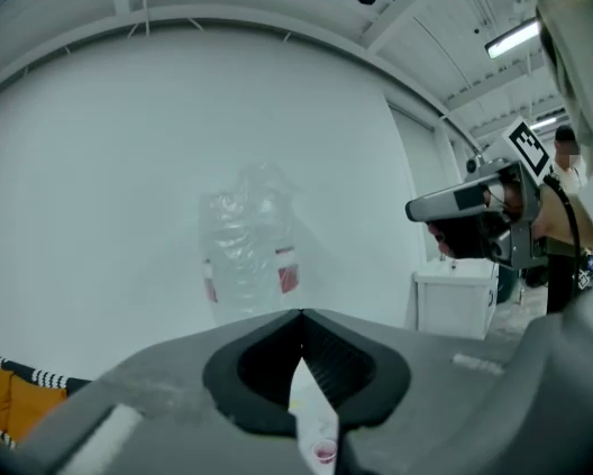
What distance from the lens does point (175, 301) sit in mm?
545

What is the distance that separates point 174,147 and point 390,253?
1265 millimetres

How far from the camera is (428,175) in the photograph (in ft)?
5.282

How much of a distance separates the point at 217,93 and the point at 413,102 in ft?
7.012

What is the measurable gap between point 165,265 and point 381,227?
1.096 metres

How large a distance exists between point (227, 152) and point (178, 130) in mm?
254

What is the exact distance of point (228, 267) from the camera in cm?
32.8

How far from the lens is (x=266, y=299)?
0.339 metres

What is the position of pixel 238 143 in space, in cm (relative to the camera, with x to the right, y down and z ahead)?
(-26.1, -42.2, 66.9)

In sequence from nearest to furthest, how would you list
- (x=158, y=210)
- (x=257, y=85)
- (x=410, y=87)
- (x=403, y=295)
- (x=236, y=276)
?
(x=236, y=276), (x=158, y=210), (x=257, y=85), (x=403, y=295), (x=410, y=87)

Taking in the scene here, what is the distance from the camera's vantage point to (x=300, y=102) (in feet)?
2.654

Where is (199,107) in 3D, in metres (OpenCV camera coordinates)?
(-0.462, -0.609, 0.598)

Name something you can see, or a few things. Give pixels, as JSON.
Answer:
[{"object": "cup", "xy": [324, 451]}]

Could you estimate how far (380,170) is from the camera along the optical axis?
1009 mm

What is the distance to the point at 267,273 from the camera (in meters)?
0.346

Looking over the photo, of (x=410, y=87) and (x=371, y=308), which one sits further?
(x=410, y=87)

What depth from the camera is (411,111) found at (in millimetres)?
1533

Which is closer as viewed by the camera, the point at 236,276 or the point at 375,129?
the point at 236,276
